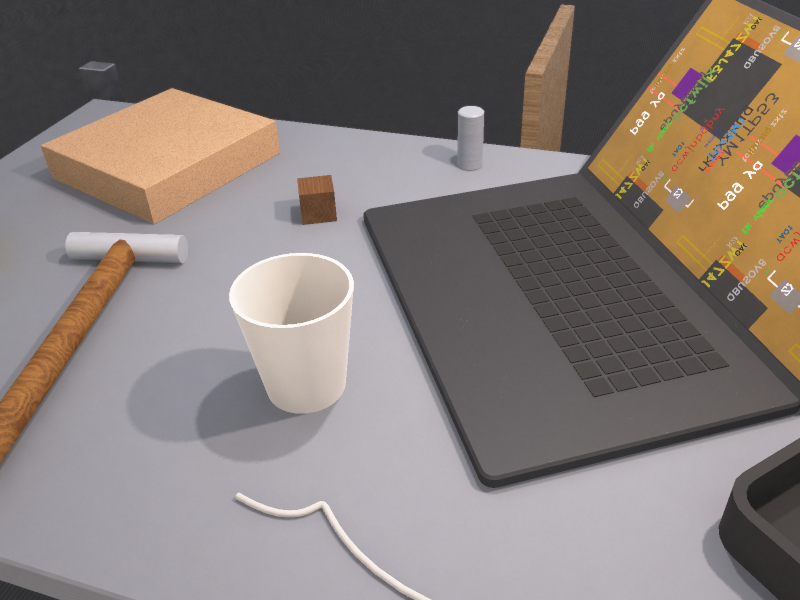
From the cylinder at (470, 137) to the cube at (317, 199) it is 18.8 centimetres.
The distance of the cup at (300, 350) from point (93, 129) is about 51.1 centimetres.
Along the camera's viewing axis, the cup at (300, 350) is 51.9 centimetres out.
Comparing point (124, 358) with point (133, 97), the nearer to the camera is point (124, 358).
Between the cylinder at (470, 137) and point (36, 498), the one closer to the camera is point (36, 498).
